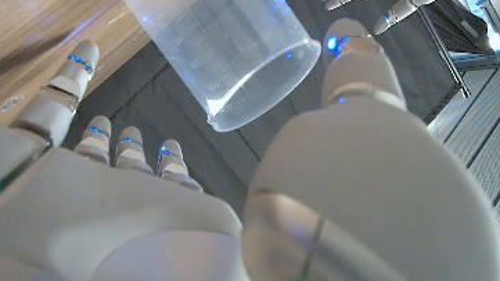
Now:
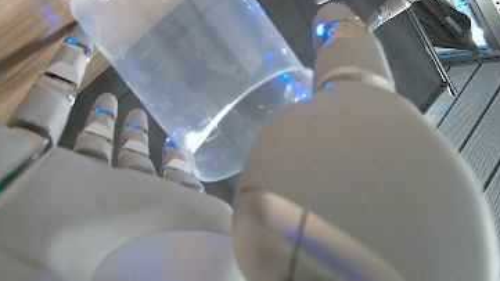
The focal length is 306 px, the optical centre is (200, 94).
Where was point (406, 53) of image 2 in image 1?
[418, 54]
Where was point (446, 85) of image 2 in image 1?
[460, 87]
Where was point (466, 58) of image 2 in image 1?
[482, 63]
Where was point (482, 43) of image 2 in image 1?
[499, 48]
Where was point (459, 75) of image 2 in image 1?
[474, 79]
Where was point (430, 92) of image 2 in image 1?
[443, 93]
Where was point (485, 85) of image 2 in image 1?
out of view
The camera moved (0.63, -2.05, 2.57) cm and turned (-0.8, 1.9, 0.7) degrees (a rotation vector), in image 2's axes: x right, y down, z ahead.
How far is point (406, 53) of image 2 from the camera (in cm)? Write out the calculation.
Same point in image 1: (418, 54)
Lens distortion: small
Without the rotation = (418, 54) rotated by (0.8, -1.9, -0.7) degrees = (403, 48)
Shift in y = 48 − 53 = -5 px, too small to triangulate
Depth by eye ≈ 107.1 cm
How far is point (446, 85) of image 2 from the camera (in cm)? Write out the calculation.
Same point in image 1: (460, 87)
Lens distortion: small
Without the rotation = (460, 87) rotated by (0.8, -1.9, -0.7) degrees = (443, 80)
Shift in y = 80 − 85 = -5 px, too small to triangulate
Depth by eye ≈ 113.2 cm
